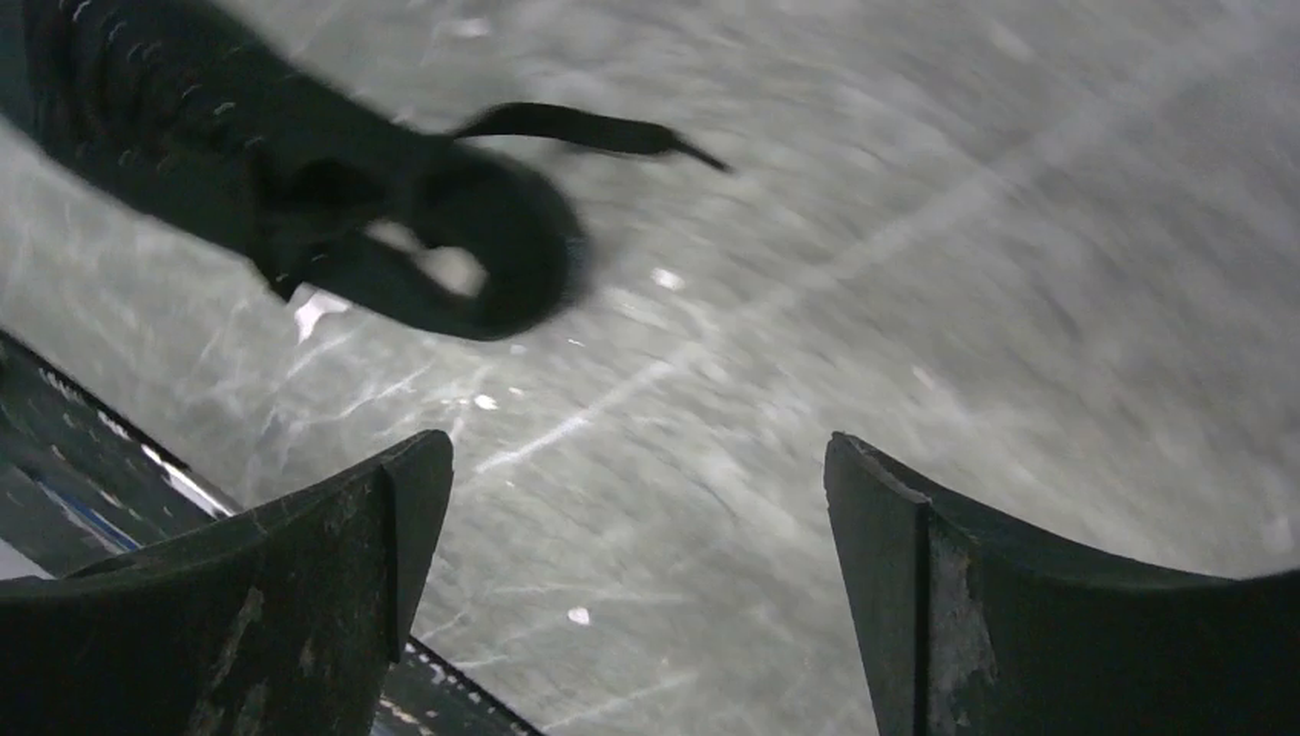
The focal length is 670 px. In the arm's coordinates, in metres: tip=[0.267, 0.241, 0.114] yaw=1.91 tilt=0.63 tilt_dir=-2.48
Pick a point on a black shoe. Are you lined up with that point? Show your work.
Black shoe: pixel (160, 100)
Going straight down, the gripper lands at: (711, 340)
Gap right in the image ≈ -0.174 m
Gap up in the image ≈ 0.083 m
Image right, in the arm's axes = (cos(yaw), sin(yaw)) = (cos(1.91), sin(1.91)) = (-0.333, 0.943)
Image up, in the arm's axes = (-sin(yaw), cos(yaw)) = (-0.943, -0.333)
Move = gap right · image right + gap up · image up = -0.174 · (-0.333, 0.943) + 0.083 · (-0.943, -0.333) = (-0.020, -0.192) m
New position = tip + move = (0.267, 0.241) + (-0.020, -0.192) = (0.247, 0.049) m
Length of the move = √((-0.020)² + (-0.192)²) = 0.193 m
Lined up (within 0.02 m)? 0.193 ≥ 0.02, so no
